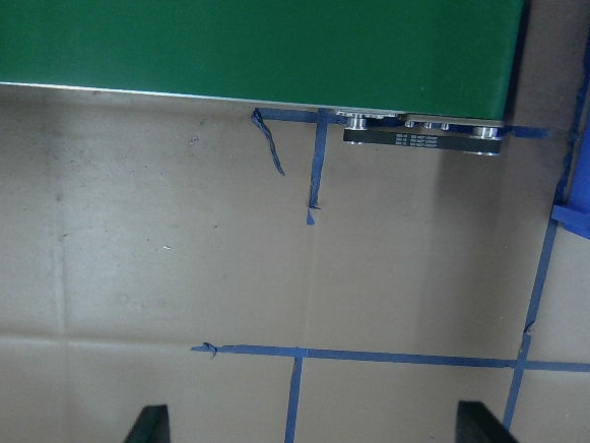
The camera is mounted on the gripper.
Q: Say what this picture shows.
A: A flat green surface, seen from above, lies along the top of a light brownish-grey surface marked with lines of blue tape.
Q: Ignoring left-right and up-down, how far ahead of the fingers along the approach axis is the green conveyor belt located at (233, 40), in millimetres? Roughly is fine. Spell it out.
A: Two hundred fourteen millimetres
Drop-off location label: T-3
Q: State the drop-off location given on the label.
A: The drop-off location is T-3.
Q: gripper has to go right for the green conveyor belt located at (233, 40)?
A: No
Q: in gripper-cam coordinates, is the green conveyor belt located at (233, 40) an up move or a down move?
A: Up
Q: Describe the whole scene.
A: A light brownish-grey surface is marked with strips of blue tape, some of them torn or peeling. A wide, flat green surface runs across the top, with a dark bar and metal fittings along its lower edge, and part of a blue object shows at the right. Two dark tips, probably the gripper's, poke in at the bottom edge.
